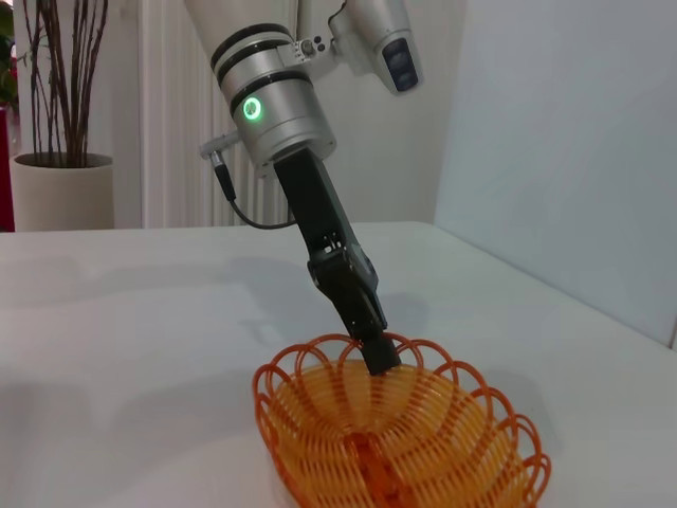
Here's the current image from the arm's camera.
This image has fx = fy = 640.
Input: is pixel (77,72) closer than 400 cm to the camera
(yes/no)
Output: yes
Input: 68 cm: is pixel (248,457) farther than that from the camera? (yes/no)
Output: no
Input: What's the as-the-crow-flies distance from pixel (409,434) to pixel (77,72)? Tell me briefly.
Output: 210.9 cm
Input: depth of pixel (379,417)
Tell me briefly.
Output: Depth: 40.8 cm.
